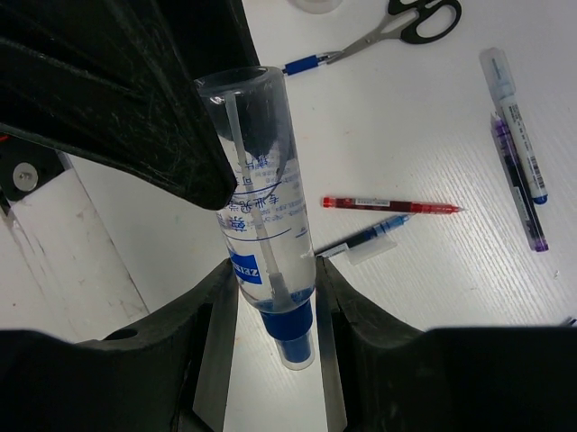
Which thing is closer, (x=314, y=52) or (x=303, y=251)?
(x=303, y=251)

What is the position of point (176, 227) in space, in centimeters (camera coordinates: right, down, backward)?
(-11.3, 0.8, -35.2)

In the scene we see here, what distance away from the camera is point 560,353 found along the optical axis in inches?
1.27

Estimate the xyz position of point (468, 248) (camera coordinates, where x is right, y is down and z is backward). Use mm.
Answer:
(154, 26, -305)

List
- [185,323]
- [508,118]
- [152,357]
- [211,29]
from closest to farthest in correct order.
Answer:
1. [152,357]
2. [185,323]
3. [211,29]
4. [508,118]

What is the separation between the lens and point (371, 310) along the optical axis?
3.47 inches

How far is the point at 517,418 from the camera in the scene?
29 mm

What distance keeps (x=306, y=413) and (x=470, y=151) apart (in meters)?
0.282

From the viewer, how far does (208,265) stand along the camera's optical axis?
0.348 metres

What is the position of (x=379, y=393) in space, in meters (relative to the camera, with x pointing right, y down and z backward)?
(0.014, 0.027, -0.055)

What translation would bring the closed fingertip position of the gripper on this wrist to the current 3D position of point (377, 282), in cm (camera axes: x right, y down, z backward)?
(8.4, 3.8, -17.1)

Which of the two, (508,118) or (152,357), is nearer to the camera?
(152,357)

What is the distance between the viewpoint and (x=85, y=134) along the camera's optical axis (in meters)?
0.100

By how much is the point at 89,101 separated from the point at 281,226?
6.5 cm

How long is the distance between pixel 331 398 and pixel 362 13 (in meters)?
0.320

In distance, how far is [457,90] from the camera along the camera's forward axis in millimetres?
301

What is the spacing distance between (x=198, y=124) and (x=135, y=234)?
11.83 inches

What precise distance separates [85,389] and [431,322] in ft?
1.040

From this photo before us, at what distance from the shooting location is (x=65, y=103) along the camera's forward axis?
96 mm

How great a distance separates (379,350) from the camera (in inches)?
1.68

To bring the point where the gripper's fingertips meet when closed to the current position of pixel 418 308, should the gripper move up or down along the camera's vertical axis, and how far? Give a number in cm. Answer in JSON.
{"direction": "down", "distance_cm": 6.0}

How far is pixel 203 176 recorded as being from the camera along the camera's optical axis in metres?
0.101

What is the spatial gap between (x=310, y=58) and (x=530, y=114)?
0.191 m

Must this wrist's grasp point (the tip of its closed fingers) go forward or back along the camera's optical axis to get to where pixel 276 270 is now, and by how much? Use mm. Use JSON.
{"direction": "back", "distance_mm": 26}

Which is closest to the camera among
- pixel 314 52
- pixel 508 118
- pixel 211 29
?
pixel 211 29

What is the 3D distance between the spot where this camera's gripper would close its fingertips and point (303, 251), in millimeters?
24

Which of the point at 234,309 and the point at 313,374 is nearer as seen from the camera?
the point at 234,309
